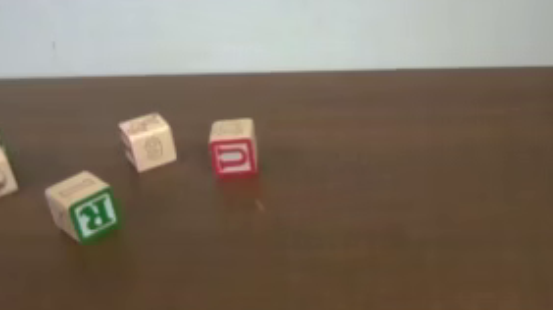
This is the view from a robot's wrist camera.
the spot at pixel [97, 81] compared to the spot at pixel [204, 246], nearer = spot at pixel [204, 246]
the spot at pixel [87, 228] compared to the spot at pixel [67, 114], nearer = spot at pixel [87, 228]
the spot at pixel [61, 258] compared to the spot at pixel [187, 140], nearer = spot at pixel [61, 258]
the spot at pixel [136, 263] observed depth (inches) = 16.1
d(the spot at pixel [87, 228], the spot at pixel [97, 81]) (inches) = 10.8
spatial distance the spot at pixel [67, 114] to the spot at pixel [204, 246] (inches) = 10.0
